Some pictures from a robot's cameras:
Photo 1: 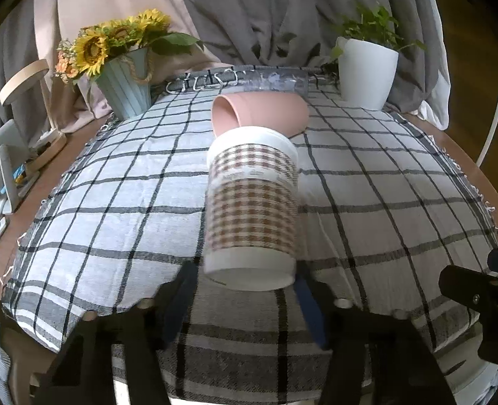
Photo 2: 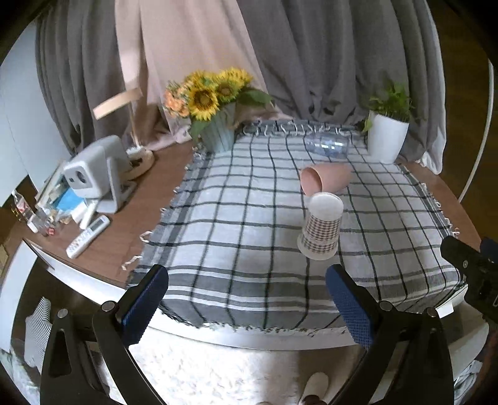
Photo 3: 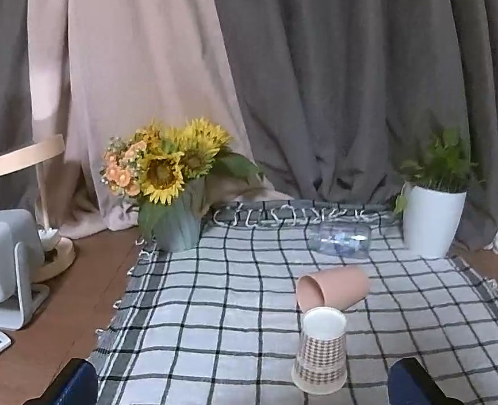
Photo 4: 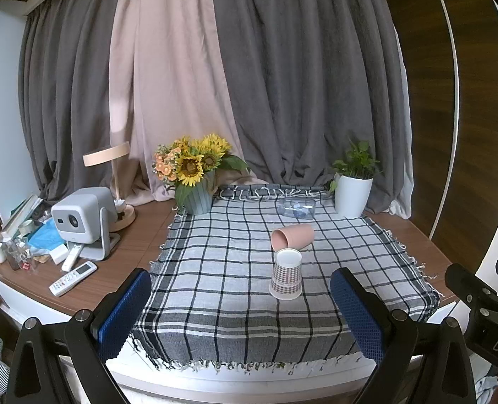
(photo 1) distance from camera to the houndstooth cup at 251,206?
Its depth is about 10.6 cm.
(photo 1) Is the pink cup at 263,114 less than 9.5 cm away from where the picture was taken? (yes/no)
No
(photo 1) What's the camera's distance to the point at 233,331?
It's about 10.7 cm away.
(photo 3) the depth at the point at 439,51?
Maybe 64.2 cm.
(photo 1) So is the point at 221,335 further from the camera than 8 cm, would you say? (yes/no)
Yes
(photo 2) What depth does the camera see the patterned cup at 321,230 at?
Roughly 25.7 cm.
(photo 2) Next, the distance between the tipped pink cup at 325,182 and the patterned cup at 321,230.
Around 13.5 cm, point to point.
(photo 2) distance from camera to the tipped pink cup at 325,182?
35.0 cm, roughly.
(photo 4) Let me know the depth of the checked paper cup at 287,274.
The depth is 39.9 cm.
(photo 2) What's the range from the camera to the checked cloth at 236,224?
I'd estimate 36.8 cm.
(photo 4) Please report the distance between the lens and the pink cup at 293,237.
53.0 cm or so.
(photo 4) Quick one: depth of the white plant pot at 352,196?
Maybe 68.7 cm.
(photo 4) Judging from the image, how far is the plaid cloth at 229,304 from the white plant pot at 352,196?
Roughly 53.4 cm in a straight line.
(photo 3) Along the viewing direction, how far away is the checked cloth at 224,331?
The depth is 50.4 cm.
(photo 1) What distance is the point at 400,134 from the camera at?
28.0 cm from the camera.
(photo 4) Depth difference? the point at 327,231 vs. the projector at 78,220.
It's 21.7 cm deeper.
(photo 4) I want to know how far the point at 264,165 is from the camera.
Estimated at 89.1 cm.
